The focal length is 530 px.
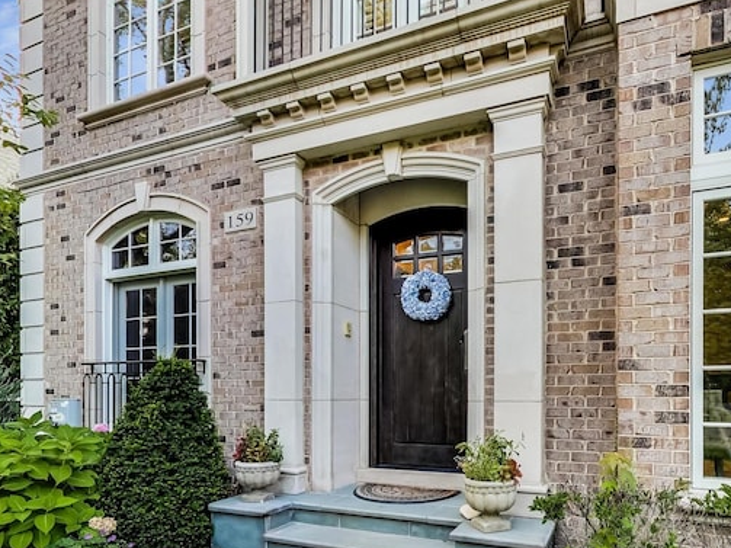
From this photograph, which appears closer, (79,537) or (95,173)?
(79,537)

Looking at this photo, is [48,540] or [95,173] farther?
[95,173]

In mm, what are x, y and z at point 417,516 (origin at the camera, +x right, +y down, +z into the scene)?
(358, 1646, 3582)

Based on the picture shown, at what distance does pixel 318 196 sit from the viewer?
4562 mm

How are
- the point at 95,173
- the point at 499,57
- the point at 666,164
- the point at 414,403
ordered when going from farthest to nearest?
1. the point at 95,173
2. the point at 414,403
3. the point at 499,57
4. the point at 666,164

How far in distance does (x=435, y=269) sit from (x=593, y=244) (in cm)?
156

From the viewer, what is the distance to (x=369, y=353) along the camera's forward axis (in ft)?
15.8

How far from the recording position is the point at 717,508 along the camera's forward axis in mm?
2422

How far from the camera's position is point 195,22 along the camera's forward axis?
5349 millimetres

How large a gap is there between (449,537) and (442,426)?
4.27 ft

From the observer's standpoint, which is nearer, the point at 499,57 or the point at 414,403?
the point at 499,57

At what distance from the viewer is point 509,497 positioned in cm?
307

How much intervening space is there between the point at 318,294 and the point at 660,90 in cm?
286

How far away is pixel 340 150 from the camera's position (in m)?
4.45

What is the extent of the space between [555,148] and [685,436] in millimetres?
1955

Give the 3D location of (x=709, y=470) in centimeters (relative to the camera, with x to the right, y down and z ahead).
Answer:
(186, 106, 276)

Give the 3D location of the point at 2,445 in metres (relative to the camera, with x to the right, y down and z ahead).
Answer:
(-2.37, 1.12, 3.61)

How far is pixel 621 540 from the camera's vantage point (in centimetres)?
255

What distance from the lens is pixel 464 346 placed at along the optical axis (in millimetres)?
4393

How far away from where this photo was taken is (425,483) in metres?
4.37

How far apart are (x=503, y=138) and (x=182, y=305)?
3632 mm

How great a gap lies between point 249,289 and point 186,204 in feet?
3.88

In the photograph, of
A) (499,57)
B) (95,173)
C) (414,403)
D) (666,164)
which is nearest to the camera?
(666,164)
